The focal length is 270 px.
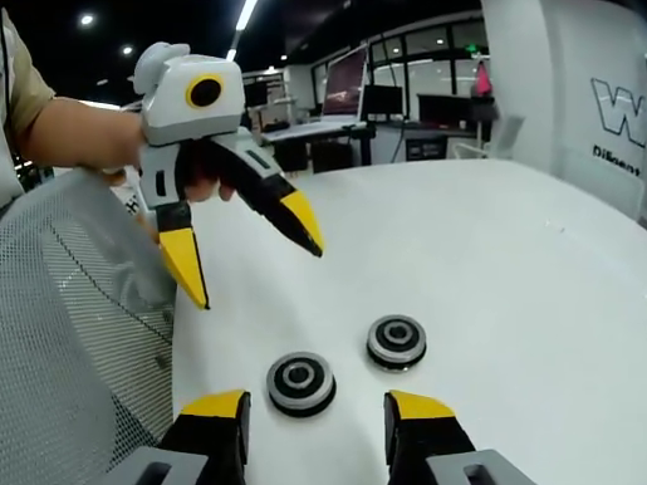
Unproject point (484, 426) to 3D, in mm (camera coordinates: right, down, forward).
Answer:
(103, 113, 114)

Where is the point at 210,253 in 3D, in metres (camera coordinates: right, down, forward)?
(-0.149, 0.013, 0.330)

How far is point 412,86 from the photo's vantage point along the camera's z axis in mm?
3166

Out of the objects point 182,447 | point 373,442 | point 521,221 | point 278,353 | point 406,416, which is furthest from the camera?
point 521,221

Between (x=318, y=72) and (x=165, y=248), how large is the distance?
510.3 cm

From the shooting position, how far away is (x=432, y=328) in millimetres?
196

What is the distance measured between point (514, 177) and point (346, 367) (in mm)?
781

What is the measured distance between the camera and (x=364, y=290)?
0.25 metres

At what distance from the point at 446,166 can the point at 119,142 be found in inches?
29.65

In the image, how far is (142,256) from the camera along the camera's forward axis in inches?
10.59

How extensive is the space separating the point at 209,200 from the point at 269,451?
51.9 centimetres

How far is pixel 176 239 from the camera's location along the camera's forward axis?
145mm

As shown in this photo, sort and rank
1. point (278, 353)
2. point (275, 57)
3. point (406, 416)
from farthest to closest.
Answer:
point (275, 57)
point (278, 353)
point (406, 416)

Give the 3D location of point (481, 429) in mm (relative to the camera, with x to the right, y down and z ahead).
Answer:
(100, 113, 113)

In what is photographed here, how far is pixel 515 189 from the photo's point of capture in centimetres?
53.2

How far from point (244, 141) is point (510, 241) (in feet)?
1.17

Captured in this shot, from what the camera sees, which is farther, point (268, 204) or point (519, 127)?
point (519, 127)

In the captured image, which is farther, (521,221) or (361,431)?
(521,221)

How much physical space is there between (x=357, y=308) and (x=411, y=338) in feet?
0.22

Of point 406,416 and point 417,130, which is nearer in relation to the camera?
point 406,416

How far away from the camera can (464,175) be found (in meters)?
0.61

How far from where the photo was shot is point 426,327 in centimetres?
19.8

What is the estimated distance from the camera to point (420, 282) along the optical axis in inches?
9.88
